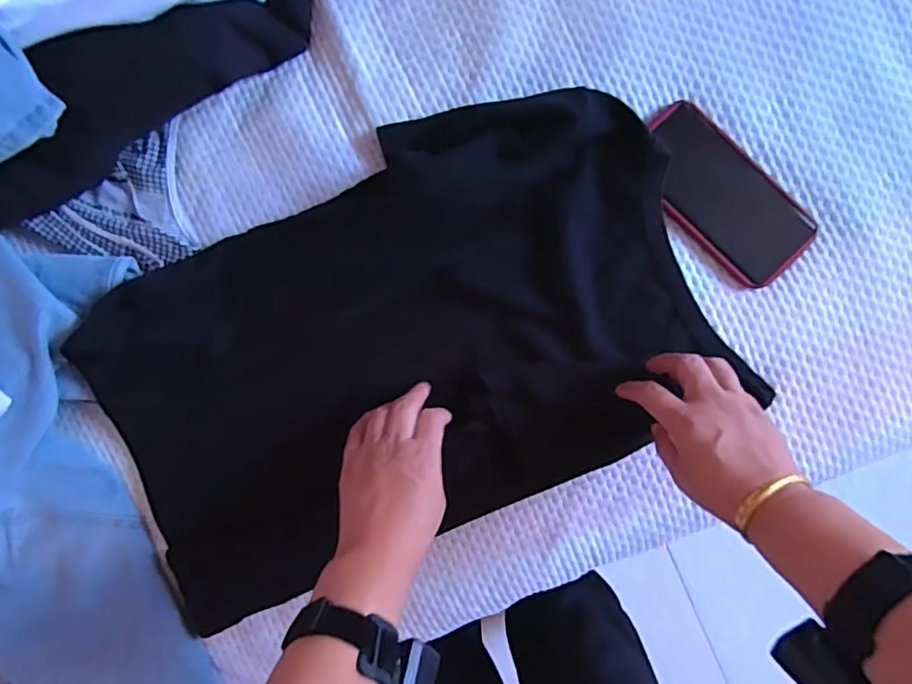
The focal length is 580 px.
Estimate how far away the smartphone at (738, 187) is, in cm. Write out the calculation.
Opposite edges: (646, 123), (792, 265)
Real size across the line of sight ≈ 17.7 cm
Apparent size = √((792 - 646)² + (265 - 123)²) = 204 px
Distance = focal length × real size / apparent size = 580 × 17.7 / 204 = 50.3 cm
